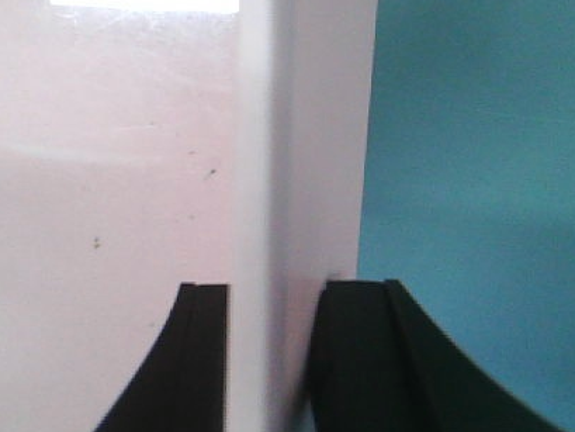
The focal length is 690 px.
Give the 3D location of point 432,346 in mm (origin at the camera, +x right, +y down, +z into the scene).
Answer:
(19, 17, 93)

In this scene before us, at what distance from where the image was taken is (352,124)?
0.503ft

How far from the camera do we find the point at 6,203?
197mm

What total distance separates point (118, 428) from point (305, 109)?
0.153ft

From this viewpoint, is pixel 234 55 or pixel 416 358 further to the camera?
pixel 234 55

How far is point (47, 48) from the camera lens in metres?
0.19

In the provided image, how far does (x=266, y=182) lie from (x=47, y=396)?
145 mm

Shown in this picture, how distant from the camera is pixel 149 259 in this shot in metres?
0.19

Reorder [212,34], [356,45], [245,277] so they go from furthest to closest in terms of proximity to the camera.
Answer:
1. [212,34]
2. [356,45]
3. [245,277]

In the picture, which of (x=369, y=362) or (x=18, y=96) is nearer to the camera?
(x=369, y=362)

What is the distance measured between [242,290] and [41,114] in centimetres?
12.8

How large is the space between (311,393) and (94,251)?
10.9cm

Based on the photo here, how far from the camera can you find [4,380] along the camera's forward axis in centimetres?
20.7

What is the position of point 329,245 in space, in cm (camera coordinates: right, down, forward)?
(0.8, 0.5, 12.9)

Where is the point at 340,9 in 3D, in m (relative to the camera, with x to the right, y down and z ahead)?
(0.010, -0.038, 0.125)

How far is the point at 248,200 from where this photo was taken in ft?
0.28

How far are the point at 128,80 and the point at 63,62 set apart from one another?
19mm

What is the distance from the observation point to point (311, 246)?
108 mm

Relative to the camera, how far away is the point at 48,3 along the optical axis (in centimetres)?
18.6

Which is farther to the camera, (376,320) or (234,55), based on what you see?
(234,55)

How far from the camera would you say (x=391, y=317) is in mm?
102

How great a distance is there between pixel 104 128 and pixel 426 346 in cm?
12.1

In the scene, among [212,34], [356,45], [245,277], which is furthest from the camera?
[212,34]
